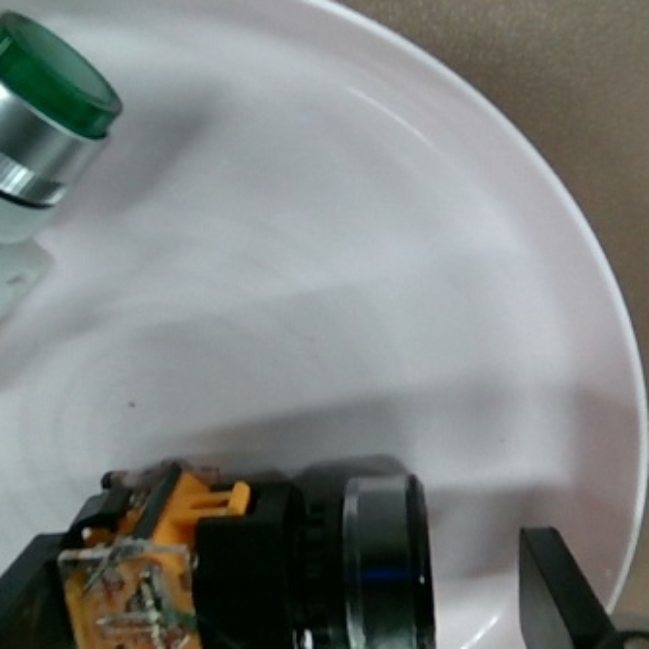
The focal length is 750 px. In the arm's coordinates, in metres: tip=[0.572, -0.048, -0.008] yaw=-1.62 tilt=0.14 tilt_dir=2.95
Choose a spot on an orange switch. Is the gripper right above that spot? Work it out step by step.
Orange switch: at (245, 587)
Going straight down, the gripper lands at: (297, 543)
Error right in the image: about -0.008 m
Error up in the image: about 0.011 m (measured parallel to the ground, though from here the point appears below the landing spot)
Image right, in the arm's axes = (cos(yaw), sin(yaw)) = (cos(-1.62), sin(-1.62)) = (-0.049, -0.999)
Image up, in the arm's axes = (-sin(yaw), cos(yaw)) = (0.999, -0.049)
Move = error right * image right + error up * image up = -0.008 * (-0.049, -0.999) + 0.011 * (0.999, -0.049) = (0.011, 0.007) m
New position = tip + move = (0.572, -0.048) + (0.011, 0.007) = (0.583, -0.041) m
Distance to move = sqrt(0.011^2 + 0.007^2) = 0.013 m
Lined up (within 0.02 m)? 0.013 < 0.02, so yes
